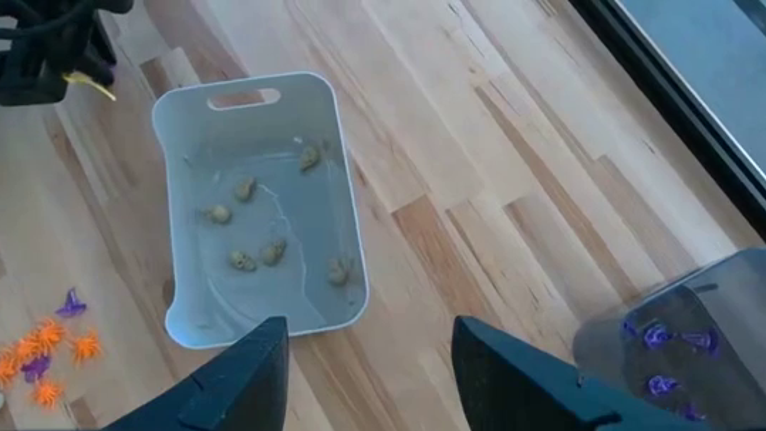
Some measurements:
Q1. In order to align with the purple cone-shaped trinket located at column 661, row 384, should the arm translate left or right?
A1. right

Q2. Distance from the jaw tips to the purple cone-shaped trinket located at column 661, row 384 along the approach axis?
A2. 0.218 m

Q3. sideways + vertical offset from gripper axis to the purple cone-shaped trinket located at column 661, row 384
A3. 0.256 m right, then 0.174 m down

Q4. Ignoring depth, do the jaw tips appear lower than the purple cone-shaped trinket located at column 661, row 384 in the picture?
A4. no

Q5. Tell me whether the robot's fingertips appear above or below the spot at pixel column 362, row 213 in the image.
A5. below

